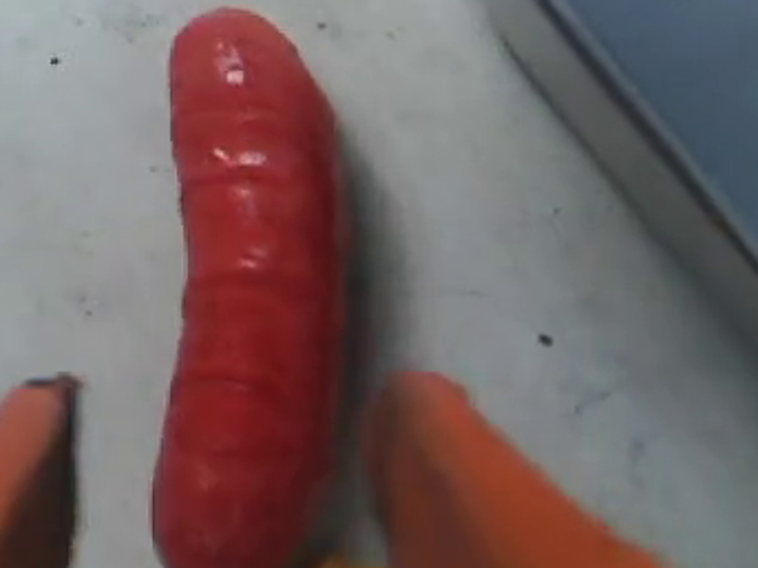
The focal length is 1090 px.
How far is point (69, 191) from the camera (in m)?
0.205
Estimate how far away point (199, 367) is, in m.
0.170
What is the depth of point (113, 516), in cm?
19.4
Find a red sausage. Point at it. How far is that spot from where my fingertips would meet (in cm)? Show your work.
Where the fingertips would meet: pixel (234, 455), depth ~ 12.0 cm
Red sausage: pixel (250, 423), depth ~ 16.5 cm
Forward = object depth - fingertip depth = 16.5 - 12.0 = 4.5 cm
Right of the fingertips ~ 0.2 cm
Down from the fingertips ~ 0.7 cm
Total distance = sqrt(forward**2 + right**2 + down**2) = sqrt(4.5**2 + 0.2**2 + 0.7**2) = 4.6 cm
